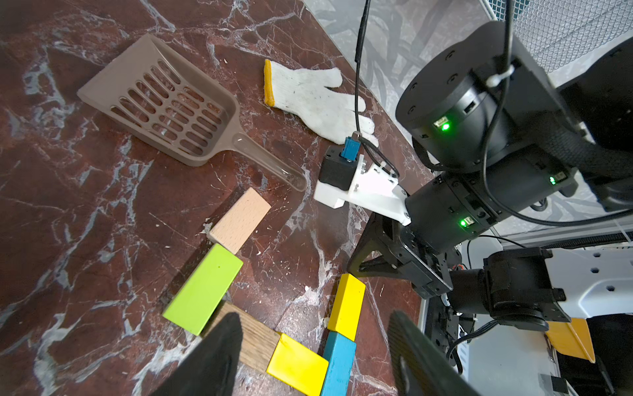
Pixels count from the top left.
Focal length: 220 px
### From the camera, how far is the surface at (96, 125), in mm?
The depth is 181 millimetres.

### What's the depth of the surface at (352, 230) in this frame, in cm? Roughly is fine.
Estimated at 31 centimetres.

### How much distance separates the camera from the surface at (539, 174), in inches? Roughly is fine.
Its depth is about 6 inches.

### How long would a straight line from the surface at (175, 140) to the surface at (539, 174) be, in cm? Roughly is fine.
Looks like 30 centimetres.

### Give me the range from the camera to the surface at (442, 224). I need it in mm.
Roughly 186 millimetres.

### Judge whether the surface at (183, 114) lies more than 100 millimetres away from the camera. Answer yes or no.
Yes.

